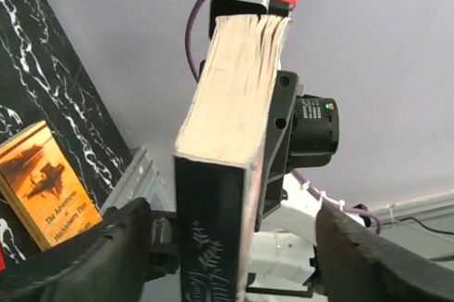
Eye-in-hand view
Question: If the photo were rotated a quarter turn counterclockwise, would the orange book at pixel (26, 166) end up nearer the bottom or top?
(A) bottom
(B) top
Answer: A

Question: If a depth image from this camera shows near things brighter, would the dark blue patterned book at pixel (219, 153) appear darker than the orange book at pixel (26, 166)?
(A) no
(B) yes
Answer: A

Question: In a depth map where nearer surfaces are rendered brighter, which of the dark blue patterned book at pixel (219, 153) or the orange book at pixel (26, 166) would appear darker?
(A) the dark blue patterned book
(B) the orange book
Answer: B

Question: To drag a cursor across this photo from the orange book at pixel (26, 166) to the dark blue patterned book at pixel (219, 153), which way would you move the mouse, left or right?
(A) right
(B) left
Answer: A

